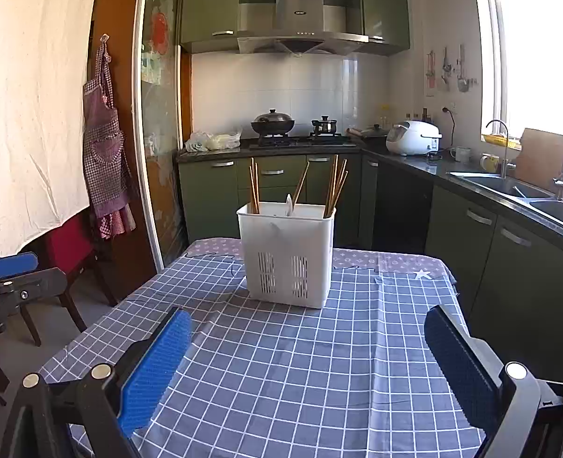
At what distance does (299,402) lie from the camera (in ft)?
0.955

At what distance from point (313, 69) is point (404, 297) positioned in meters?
2.255

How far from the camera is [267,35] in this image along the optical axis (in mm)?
1671

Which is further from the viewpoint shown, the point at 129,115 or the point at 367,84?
the point at 367,84

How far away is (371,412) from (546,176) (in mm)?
1301

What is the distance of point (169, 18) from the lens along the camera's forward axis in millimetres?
1464

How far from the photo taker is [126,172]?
50.83 inches

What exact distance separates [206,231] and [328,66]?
5.539ft

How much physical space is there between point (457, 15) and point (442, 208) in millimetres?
1439

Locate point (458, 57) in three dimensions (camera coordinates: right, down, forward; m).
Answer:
(1.132, -1.138, 1.383)

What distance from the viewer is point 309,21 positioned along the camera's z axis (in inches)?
69.71

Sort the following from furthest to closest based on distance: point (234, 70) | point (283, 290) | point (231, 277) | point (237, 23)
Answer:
1. point (234, 70)
2. point (237, 23)
3. point (231, 277)
4. point (283, 290)

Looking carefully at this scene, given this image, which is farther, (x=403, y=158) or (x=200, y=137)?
(x=200, y=137)

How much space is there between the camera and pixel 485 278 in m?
0.792

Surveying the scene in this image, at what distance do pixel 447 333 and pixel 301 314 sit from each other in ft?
1.249

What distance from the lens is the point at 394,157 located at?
1493 mm

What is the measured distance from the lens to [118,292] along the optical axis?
1646mm

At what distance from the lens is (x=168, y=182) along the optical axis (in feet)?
5.695

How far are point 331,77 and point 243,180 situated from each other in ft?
3.986

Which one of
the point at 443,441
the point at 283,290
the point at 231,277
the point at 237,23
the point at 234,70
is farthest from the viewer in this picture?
the point at 234,70

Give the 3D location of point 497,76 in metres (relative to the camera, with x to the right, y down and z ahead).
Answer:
(1.271, -0.931, 1.184)

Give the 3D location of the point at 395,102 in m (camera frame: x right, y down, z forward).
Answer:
(0.962, -1.094, 2.167)

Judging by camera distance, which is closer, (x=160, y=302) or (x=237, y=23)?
(x=160, y=302)
